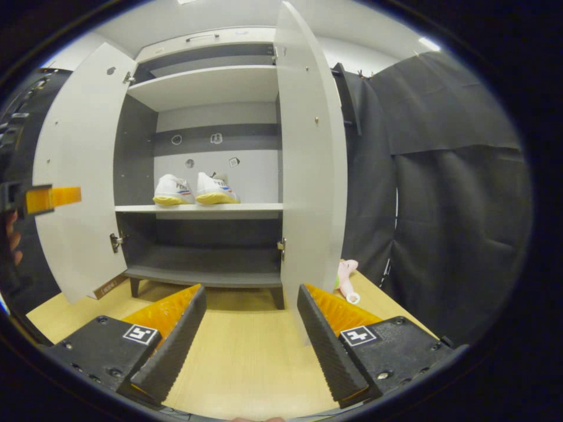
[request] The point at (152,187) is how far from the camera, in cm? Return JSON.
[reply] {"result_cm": 60.6}
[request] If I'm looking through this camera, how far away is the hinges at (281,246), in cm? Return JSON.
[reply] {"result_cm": 42.4}
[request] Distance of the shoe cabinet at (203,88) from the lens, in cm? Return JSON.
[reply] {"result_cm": 47.4}
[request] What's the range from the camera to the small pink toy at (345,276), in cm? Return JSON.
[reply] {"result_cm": 62.9}
